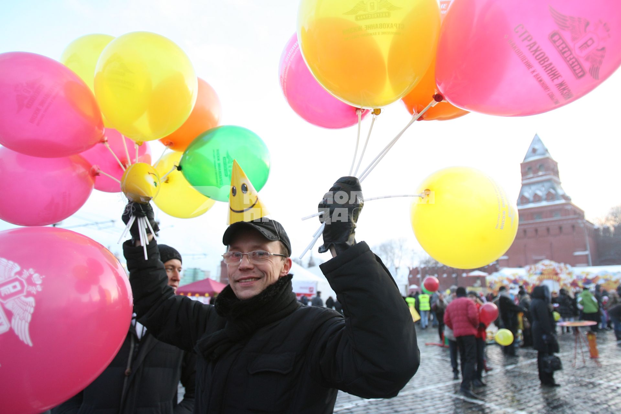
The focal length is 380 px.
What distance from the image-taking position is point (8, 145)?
2.05 metres

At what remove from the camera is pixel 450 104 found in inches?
87.0

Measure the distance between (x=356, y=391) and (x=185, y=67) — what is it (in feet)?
6.94

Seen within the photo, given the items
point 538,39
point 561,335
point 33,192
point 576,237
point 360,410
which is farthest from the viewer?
point 576,237

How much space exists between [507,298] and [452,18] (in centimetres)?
1055

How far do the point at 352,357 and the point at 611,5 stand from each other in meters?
1.59

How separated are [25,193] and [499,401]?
685cm

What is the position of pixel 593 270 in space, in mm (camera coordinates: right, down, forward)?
(17465, 3949, 23188)

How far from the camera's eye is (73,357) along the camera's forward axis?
150 centimetres

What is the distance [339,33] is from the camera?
1.63 metres

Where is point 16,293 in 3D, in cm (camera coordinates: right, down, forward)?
(-110, 32, 141)

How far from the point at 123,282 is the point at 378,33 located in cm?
160

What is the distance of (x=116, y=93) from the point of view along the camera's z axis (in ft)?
7.27

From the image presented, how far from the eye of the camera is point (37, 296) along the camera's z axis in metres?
1.44

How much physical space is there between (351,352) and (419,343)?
1344cm

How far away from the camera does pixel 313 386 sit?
1550 millimetres

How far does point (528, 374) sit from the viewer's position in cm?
795

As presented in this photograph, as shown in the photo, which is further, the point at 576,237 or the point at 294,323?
the point at 576,237

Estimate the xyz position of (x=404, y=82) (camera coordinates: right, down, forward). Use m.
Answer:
(0.44, -0.58, 1.76)

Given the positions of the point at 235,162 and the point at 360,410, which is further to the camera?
the point at 360,410

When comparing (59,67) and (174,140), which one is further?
(174,140)

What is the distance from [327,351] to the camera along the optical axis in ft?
4.92

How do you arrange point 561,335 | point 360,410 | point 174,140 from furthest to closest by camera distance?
point 561,335, point 360,410, point 174,140
